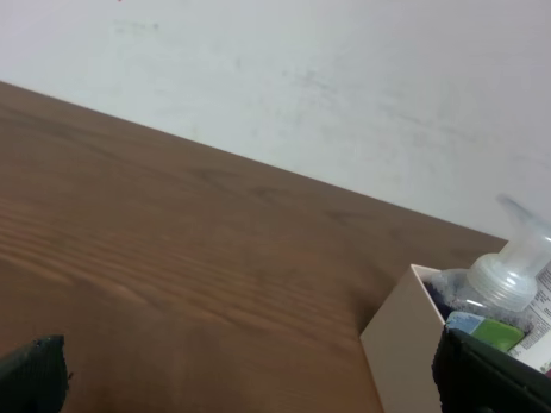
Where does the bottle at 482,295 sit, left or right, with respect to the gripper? Right.
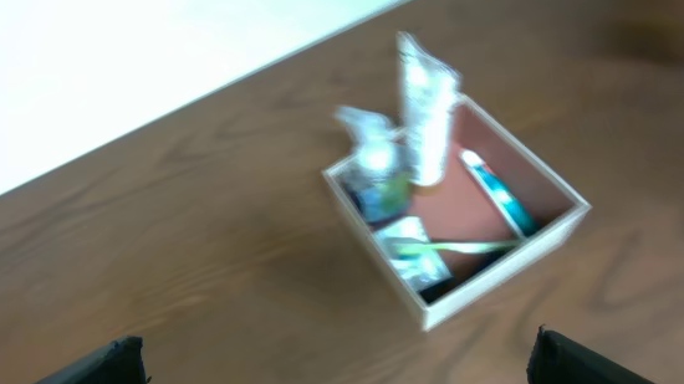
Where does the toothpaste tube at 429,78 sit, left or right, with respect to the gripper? Right.
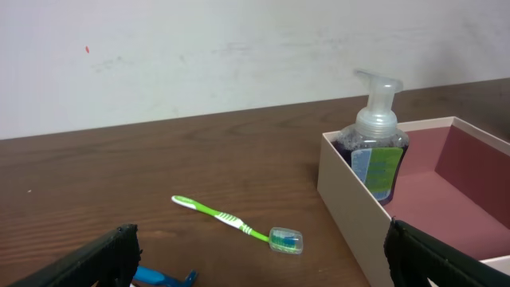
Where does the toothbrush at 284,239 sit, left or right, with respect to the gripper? Right.
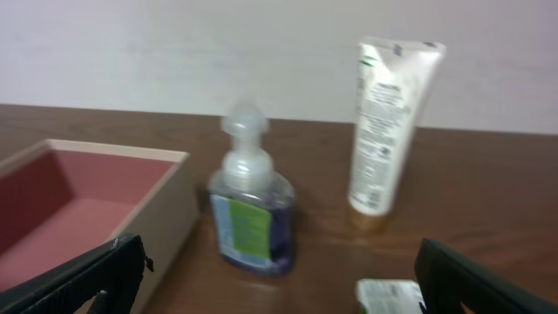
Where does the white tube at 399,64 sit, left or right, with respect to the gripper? Right.
